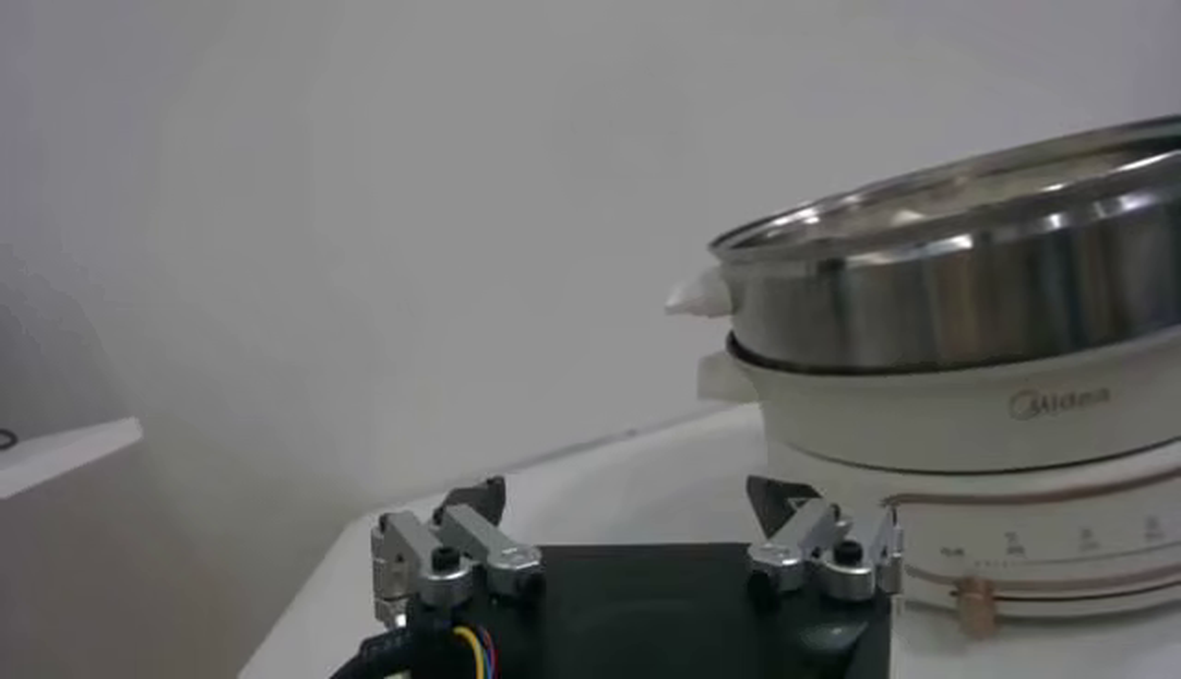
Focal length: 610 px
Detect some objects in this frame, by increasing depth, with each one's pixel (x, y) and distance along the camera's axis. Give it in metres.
- white electric cooker: [986, 351]; 0.268 m
- white shelf: [39, 460]; 0.416 m

